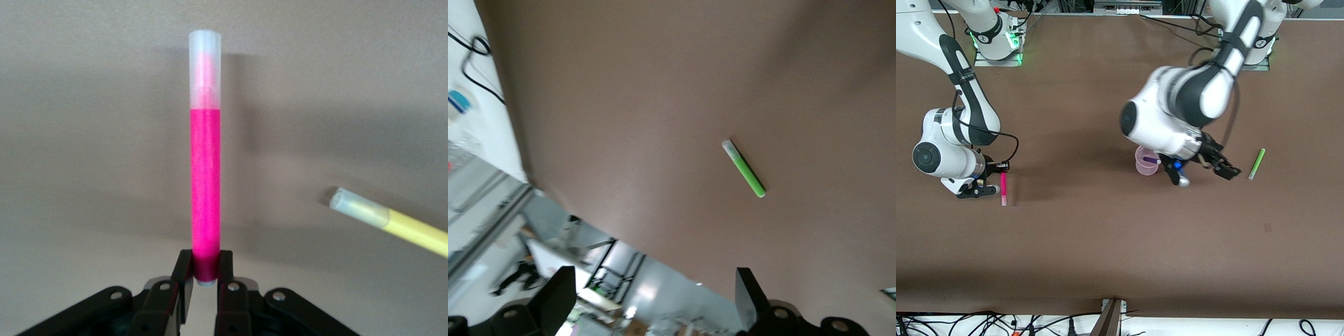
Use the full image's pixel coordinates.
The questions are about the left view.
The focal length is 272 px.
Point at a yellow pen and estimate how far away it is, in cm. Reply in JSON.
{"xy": [391, 222], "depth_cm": 17.3}
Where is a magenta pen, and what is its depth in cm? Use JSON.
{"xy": [206, 154], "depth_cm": 13.1}
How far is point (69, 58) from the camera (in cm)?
17.2
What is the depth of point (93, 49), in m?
0.17
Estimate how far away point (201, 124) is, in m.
0.13
